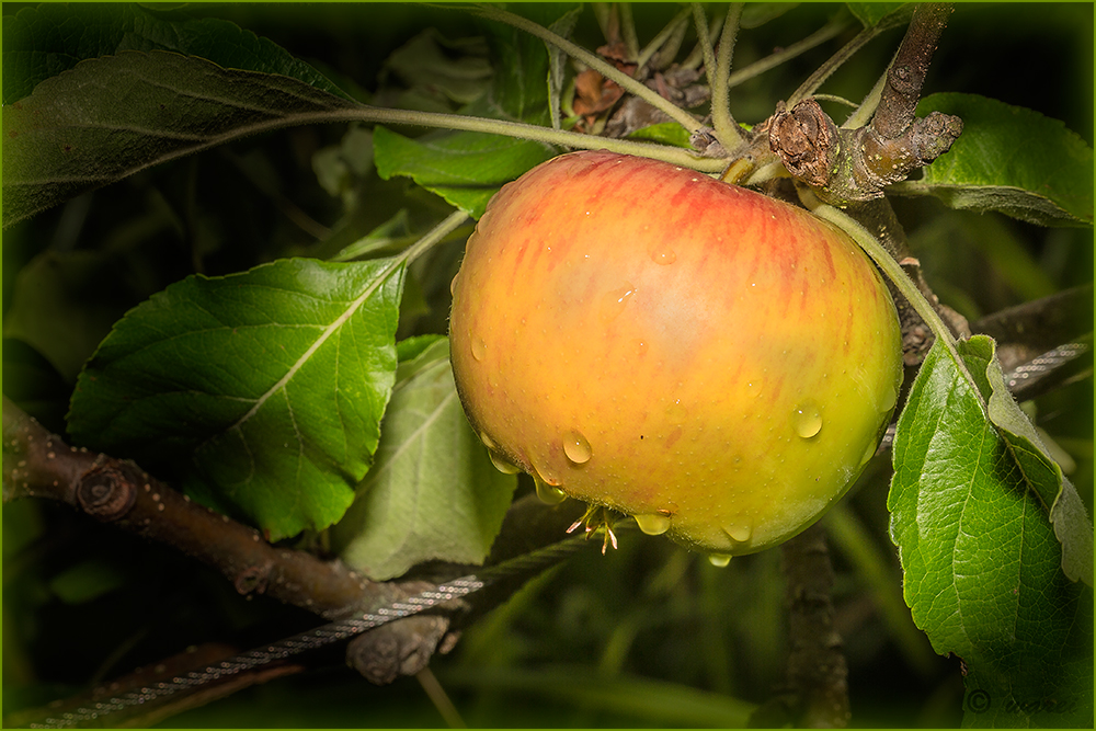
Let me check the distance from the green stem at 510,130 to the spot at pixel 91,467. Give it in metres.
0.113
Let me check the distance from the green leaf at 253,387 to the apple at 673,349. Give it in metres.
0.099
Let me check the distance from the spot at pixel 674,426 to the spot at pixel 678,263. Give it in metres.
0.023
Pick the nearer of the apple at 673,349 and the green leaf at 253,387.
apple
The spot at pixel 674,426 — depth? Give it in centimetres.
15.6
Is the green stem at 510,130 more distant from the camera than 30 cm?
no
